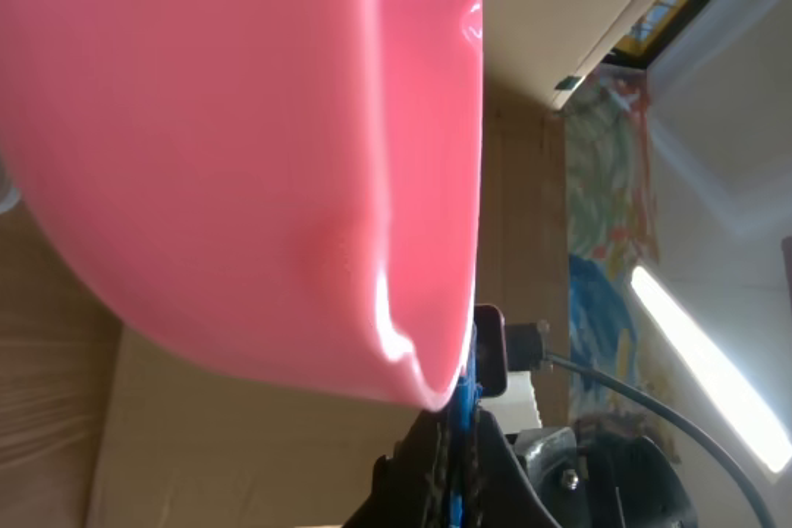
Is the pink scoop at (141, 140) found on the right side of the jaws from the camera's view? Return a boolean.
false
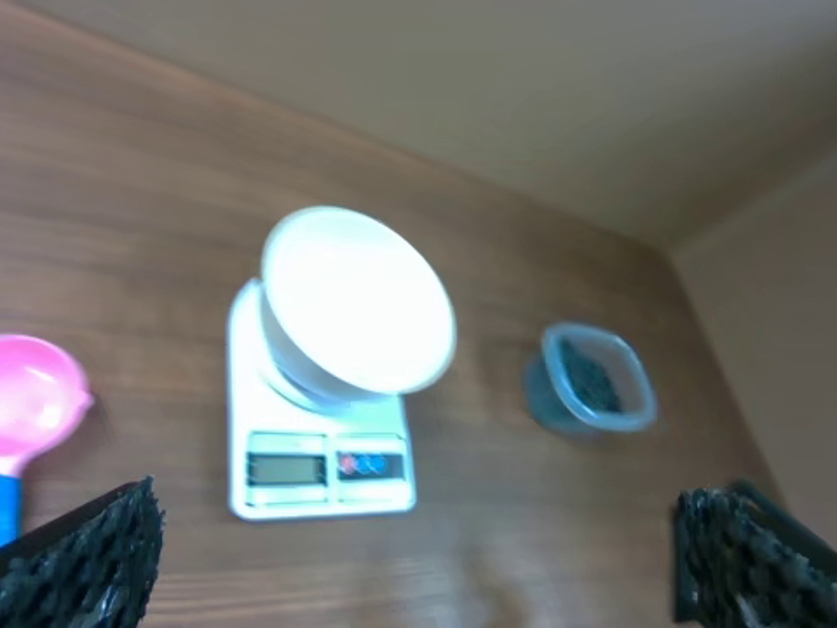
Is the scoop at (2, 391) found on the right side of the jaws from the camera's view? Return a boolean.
false
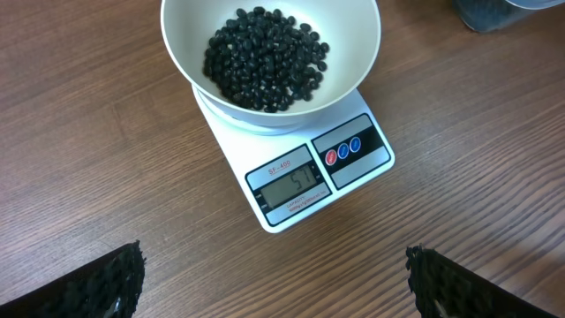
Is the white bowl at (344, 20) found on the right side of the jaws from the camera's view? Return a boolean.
true
